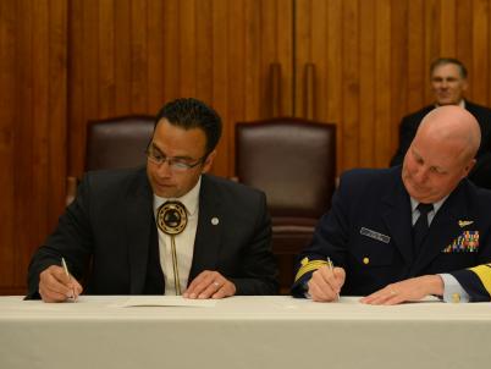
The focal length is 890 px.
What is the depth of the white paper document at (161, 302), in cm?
213.5
